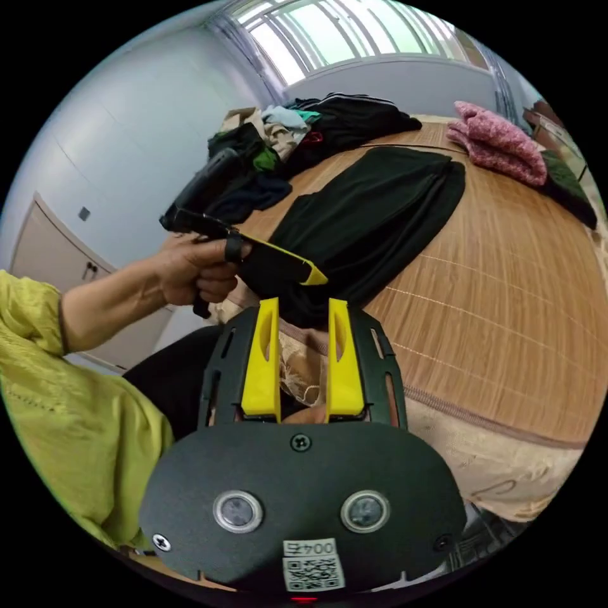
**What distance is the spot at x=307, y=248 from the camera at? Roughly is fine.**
12 inches

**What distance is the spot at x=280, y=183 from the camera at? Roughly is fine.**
20 inches

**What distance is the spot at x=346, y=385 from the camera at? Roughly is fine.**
3 inches

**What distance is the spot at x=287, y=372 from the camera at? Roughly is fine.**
10 inches

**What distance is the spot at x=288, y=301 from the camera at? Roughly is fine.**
10 inches

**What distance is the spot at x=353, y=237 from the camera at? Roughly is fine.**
11 inches

